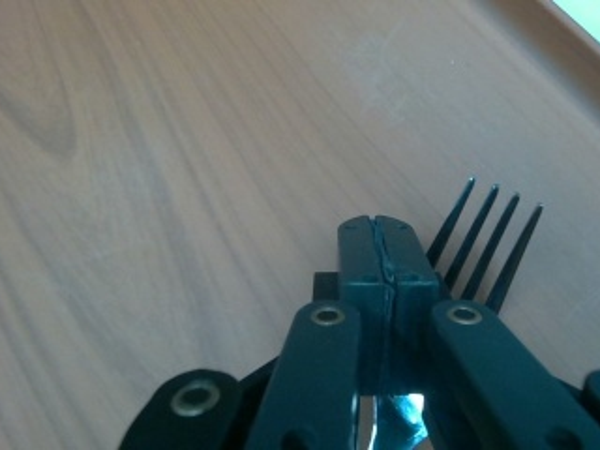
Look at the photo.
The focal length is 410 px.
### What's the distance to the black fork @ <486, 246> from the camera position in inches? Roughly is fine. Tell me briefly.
Roughly 4 inches from the viewpoint.

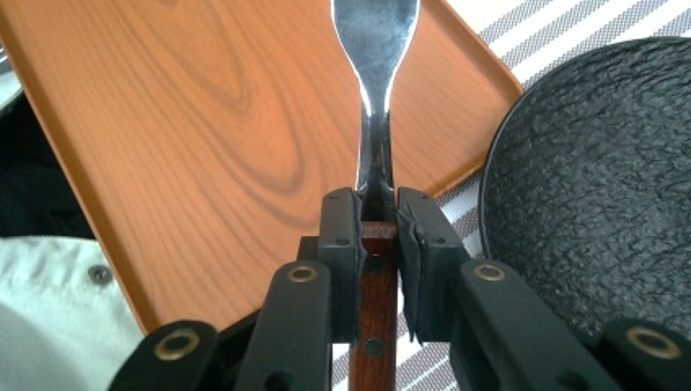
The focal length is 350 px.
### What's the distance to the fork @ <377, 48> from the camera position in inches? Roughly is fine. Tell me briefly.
Roughly 3 inches from the viewpoint.

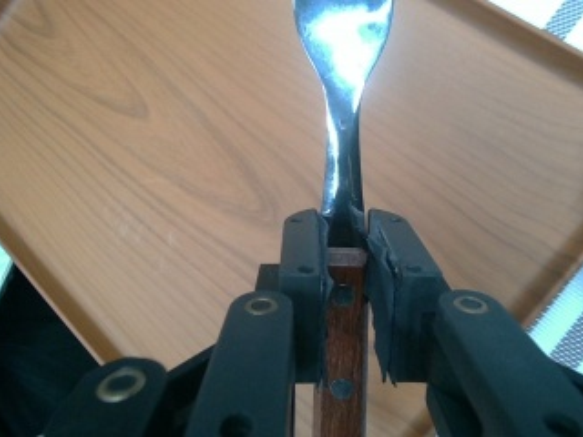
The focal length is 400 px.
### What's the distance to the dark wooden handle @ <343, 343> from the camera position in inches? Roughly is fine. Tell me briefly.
Roughly 4 inches from the viewpoint.

